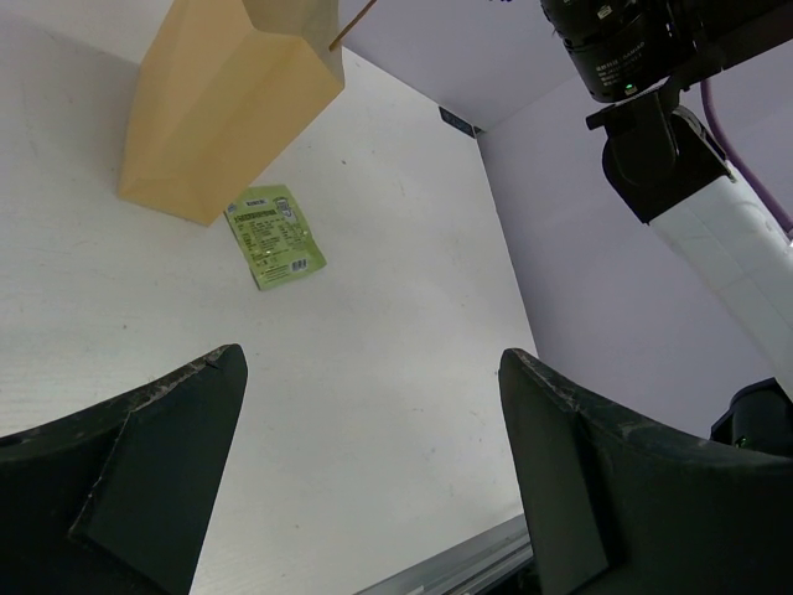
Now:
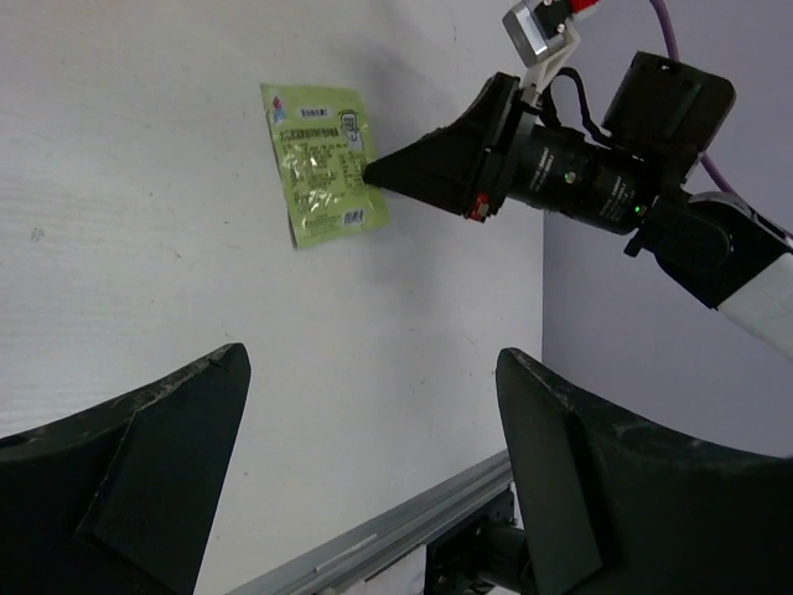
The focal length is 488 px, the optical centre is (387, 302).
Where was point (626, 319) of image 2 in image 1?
[618, 367]
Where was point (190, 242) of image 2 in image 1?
hidden
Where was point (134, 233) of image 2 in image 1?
hidden
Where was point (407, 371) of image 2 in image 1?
[415, 444]
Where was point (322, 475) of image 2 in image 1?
[358, 531]
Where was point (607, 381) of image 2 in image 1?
hidden
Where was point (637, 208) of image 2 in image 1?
moved
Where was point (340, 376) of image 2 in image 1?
[357, 452]
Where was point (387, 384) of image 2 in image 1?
[400, 456]
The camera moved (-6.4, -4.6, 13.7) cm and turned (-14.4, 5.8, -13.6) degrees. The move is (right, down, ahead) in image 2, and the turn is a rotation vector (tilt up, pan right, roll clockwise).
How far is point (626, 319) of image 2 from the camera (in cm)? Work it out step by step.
In image 1: (618, 367)
Lens distortion: small
Without the rotation = (618, 367) rotated by (14.4, -5.8, 13.6) degrees = (551, 289)
Shift in x = 551 - 626 = -75 px
Pixels from centre = 551 - 387 = 164 px
Depth = (focal length * move right - pixels from centre * move ahead) / shift = (488 * (-6.4) - 164 * 13.7) / (-75) = (-3123.2 - 2246.8) / (-75) = -5370 / (-75) = 71.6 cm
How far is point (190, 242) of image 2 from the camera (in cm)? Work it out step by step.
In image 1: hidden, so can't triangulate
Depth by eye ~ 27.1 cm
